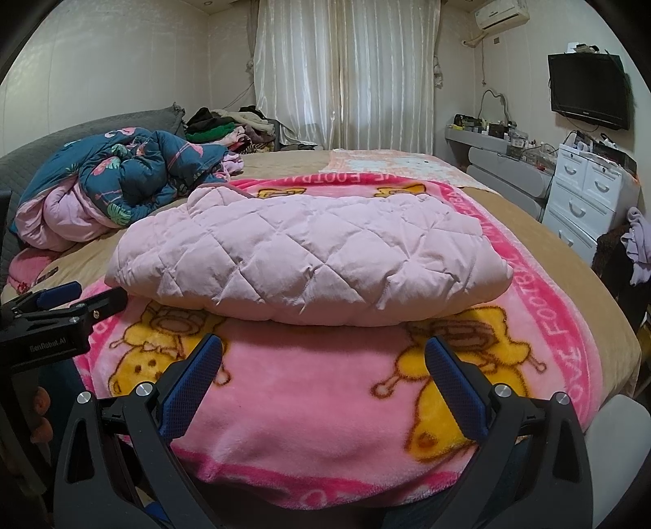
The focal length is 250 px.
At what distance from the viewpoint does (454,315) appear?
0.30m

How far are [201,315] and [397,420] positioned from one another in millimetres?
281

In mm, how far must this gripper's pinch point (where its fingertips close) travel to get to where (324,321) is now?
140

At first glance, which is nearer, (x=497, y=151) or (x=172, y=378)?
(x=172, y=378)

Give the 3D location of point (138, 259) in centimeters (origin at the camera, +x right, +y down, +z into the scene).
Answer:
(-26.4, -1.2, 28.6)

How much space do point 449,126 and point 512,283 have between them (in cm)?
294.3

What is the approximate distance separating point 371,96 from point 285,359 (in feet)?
9.65

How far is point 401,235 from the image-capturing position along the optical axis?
29.5 centimetres

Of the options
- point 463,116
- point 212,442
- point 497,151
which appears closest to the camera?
point 212,442

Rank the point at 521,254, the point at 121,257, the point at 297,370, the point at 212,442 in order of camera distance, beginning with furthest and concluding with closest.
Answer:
1. the point at 521,254
2. the point at 121,257
3. the point at 297,370
4. the point at 212,442

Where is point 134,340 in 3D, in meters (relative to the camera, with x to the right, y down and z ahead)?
(-0.277, 0.107, 0.277)

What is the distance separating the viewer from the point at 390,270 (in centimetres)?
24.7

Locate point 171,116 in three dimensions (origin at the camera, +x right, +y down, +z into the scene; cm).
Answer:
(-138.4, -137.4, 165.2)

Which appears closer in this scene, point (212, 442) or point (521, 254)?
point (212, 442)

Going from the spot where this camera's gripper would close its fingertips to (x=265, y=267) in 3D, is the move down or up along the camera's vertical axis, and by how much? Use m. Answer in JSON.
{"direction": "up", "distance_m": 0.037}

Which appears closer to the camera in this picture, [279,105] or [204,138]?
[204,138]

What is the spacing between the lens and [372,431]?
0.628ft

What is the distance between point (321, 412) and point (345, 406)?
0.077 ft

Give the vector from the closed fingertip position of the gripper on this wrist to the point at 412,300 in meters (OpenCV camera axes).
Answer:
(0.087, -0.004, 0.107)

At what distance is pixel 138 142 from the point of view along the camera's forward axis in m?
0.84

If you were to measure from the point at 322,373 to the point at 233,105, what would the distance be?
321.6 cm

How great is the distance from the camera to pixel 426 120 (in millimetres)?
2364

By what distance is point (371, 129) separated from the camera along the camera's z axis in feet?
8.30

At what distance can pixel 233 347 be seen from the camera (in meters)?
0.27

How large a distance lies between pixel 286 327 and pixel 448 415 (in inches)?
8.30

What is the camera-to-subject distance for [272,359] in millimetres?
262

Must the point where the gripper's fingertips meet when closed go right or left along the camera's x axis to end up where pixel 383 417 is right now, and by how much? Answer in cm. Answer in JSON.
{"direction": "right", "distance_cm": 5.6}
